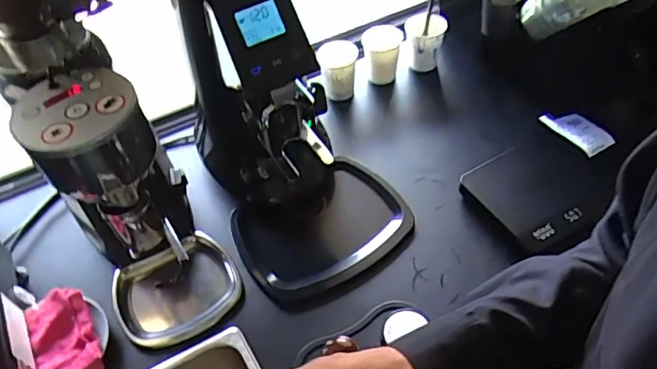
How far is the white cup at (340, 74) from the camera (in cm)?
91.3
